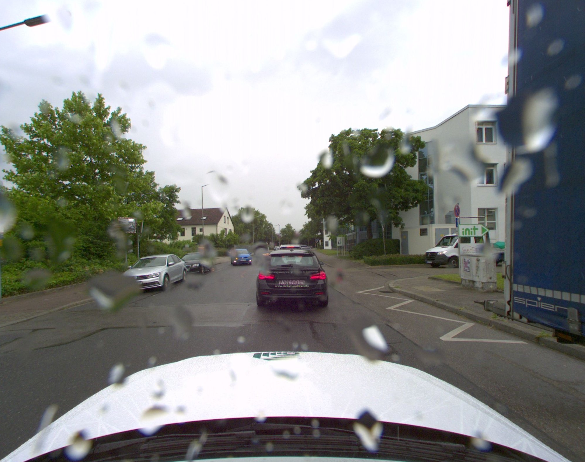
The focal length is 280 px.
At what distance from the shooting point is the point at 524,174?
228 cm

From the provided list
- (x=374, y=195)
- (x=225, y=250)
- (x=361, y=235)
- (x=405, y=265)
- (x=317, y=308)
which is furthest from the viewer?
(x=225, y=250)

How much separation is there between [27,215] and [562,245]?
1790cm

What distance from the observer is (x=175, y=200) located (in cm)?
2766

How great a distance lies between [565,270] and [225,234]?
175 ft

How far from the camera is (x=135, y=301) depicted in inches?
335

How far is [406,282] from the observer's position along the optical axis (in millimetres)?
11781

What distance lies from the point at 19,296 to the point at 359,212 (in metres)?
21.8

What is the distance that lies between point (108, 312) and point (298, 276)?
510 cm

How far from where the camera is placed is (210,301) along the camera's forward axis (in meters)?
7.80

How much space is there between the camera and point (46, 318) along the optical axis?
6584 millimetres

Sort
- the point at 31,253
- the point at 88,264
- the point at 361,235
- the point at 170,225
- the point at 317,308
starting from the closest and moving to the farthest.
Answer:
the point at 317,308
the point at 31,253
the point at 88,264
the point at 170,225
the point at 361,235

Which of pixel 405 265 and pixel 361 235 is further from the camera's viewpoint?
pixel 361 235

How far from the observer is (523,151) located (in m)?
2.28

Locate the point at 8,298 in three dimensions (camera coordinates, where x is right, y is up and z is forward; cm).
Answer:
(-910, -213, 829)

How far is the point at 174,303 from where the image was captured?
779cm

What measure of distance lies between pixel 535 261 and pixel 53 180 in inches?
864

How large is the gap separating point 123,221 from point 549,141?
18644 mm

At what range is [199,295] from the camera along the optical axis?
29.8 ft

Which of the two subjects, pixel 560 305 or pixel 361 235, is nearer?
pixel 560 305

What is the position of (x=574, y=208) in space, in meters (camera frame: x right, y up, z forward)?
(1.73, 0.13, 1.90)

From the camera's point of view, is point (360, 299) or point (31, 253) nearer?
point (360, 299)

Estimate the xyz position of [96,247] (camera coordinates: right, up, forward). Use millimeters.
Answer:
(-11751, -948, 16047)
